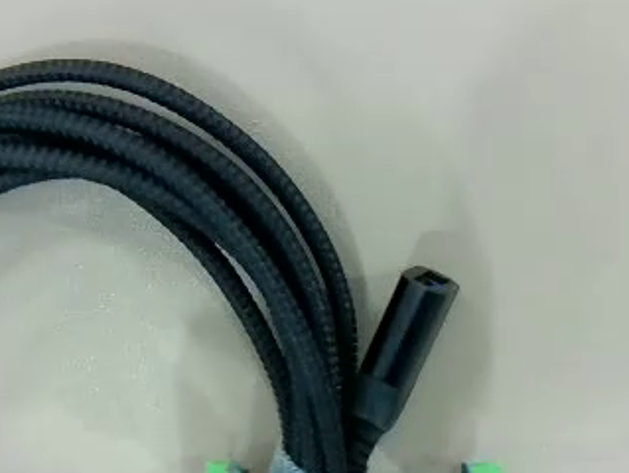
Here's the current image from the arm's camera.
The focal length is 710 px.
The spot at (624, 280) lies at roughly 5.4 in from the camera.
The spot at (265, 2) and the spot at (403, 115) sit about 1.3 in from each other.
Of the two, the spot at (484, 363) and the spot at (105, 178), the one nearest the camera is the spot at (105, 178).
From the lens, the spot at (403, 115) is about 5.2 in away.
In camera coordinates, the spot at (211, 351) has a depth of 5.7 in.
